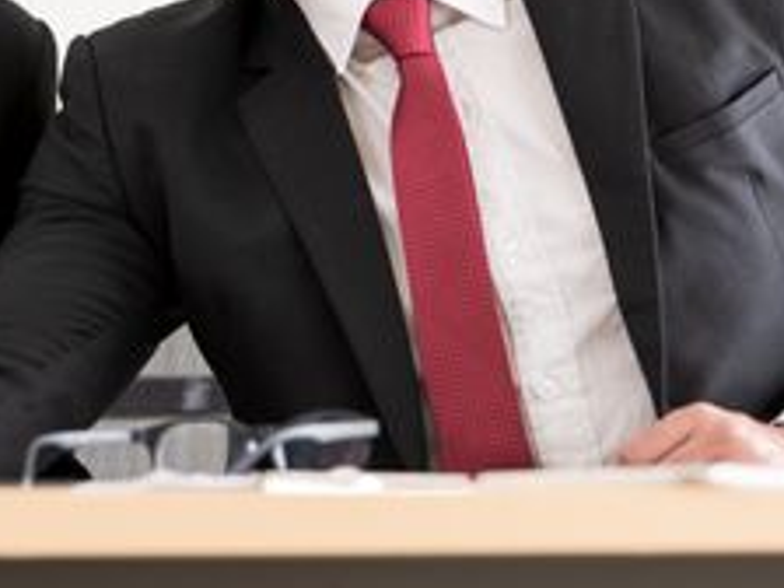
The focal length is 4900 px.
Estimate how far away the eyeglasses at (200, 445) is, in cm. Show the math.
Edge pixels: (27, 454), (379, 436)
Real size ≈ 16.6 cm
Size in pixels = sqrt((379 - 27)^2 + (454 - 436)^2) = 352 px
Depth = focal length * real size / size in pixels = 4900 * 16.6 / 352 = 231.1 cm
